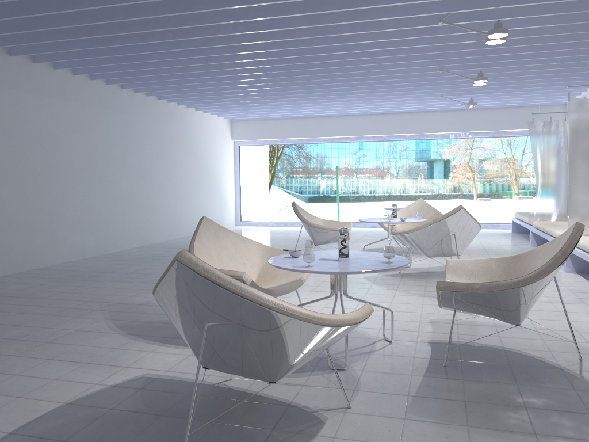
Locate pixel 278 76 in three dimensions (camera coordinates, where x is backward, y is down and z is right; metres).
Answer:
(-7.06, -2.00, -0.23)

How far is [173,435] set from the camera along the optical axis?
2.01m

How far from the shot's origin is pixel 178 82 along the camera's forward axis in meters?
7.49

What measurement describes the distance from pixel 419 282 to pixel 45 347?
3340 mm

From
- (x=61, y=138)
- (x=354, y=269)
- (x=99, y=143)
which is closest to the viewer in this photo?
(x=354, y=269)

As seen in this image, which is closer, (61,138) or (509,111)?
(61,138)

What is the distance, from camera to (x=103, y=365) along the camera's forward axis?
2.81 metres

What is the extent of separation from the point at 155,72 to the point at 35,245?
8.80ft

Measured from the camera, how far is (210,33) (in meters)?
5.05

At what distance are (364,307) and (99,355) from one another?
1.71m

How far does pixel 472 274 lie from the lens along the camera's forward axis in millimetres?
3274

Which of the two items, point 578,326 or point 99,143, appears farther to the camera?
point 99,143

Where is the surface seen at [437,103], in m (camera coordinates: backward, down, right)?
(-9.83, -2.26, 2.75)

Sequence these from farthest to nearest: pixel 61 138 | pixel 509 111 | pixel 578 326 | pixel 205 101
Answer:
pixel 509 111, pixel 205 101, pixel 61 138, pixel 578 326

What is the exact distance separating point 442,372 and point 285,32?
383 cm

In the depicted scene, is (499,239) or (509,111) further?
(509,111)

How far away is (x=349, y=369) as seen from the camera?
269 cm

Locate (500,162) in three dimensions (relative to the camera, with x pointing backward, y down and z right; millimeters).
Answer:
(-11919, -1378, 4818)

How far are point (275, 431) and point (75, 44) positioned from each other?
16.3 feet

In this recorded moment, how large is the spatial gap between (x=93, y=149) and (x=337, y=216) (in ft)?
23.5

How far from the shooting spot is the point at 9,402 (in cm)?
234

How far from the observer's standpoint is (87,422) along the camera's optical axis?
6.99 ft

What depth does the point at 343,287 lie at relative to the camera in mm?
3002
